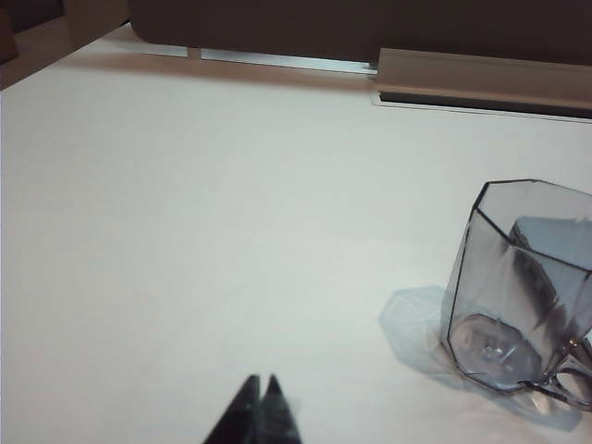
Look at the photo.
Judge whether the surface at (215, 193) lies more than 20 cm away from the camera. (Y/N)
Y
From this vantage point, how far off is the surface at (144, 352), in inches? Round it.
about 10 in
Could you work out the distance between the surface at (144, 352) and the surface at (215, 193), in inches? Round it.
about 7 in
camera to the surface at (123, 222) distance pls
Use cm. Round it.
about 36 cm
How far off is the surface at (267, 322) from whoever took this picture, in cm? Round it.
about 28 cm
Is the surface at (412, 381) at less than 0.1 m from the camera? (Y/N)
N
